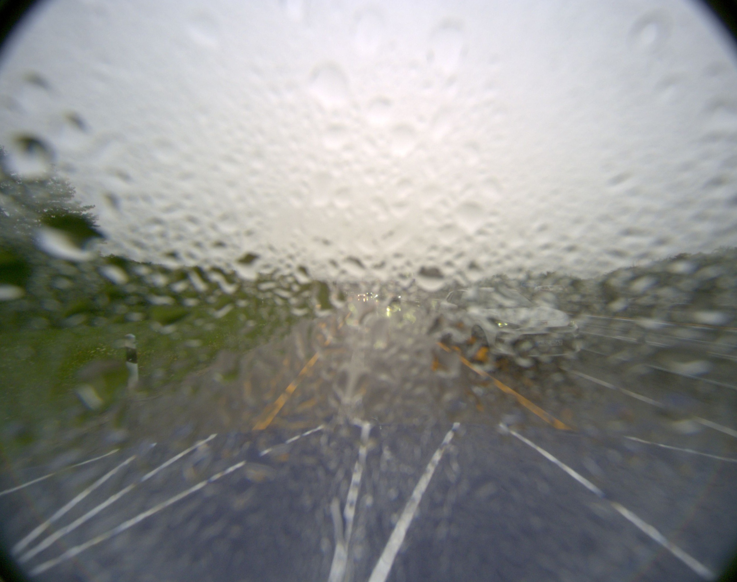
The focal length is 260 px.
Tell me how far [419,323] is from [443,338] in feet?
10.1

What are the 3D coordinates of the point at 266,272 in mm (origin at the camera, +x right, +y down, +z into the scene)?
(-25102, -5207, 62658)

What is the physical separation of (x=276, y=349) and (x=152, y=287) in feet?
51.2

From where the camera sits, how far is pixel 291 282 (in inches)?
2563

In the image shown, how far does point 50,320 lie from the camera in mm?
13899

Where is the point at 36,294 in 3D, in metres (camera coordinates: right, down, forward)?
(-17.01, 0.03, 13.20)

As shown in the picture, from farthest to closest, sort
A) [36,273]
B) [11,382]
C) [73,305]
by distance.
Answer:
[73,305]
[36,273]
[11,382]

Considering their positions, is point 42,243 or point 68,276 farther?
point 42,243

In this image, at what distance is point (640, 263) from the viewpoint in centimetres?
4282

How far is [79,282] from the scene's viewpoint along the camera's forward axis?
14965mm

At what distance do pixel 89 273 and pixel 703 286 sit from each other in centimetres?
5873

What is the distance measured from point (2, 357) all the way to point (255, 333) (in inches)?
270

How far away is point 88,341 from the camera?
36.5 feet

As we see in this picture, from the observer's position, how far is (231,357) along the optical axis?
662 cm

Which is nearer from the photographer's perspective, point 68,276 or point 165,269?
point 68,276

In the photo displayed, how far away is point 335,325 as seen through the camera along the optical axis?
13.5 m

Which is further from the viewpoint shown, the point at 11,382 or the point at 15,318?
the point at 15,318

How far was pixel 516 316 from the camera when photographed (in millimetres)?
6294

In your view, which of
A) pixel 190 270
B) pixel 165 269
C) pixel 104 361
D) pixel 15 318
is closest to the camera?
pixel 104 361

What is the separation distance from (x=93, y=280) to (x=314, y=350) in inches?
647

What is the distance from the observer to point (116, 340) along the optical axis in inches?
391

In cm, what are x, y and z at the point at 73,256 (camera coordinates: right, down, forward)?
(-1824, -230, 1591)

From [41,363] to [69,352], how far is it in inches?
52.6
